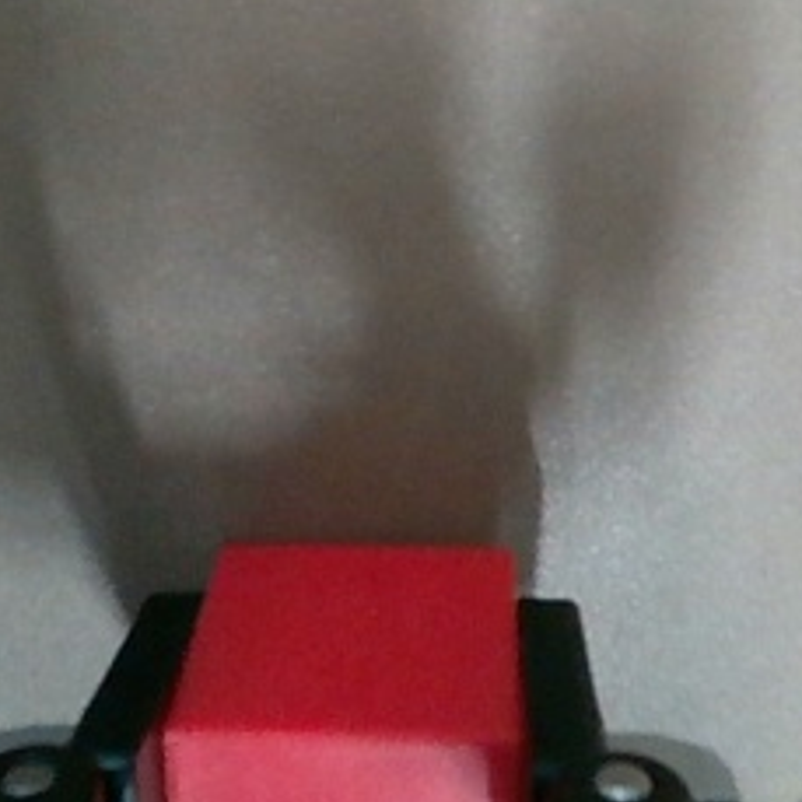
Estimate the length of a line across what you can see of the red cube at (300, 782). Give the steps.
Real span ≈ 3.3 cm
Opposite edges: (166, 782), (523, 782)
Span in pixels = 523 - 166 = 357 px
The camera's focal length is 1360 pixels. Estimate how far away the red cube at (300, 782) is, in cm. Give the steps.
Depth = focal length · real span / span in pixels = 1360 · 3.3 / 357 = 12.6 cm
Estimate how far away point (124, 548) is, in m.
0.163
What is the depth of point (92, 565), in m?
0.164
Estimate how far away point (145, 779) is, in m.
0.129
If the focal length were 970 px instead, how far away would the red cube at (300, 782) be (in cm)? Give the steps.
Depth = focal length · real span / span in pixels = 970 · 3.3 / 357 = 9.0 cm
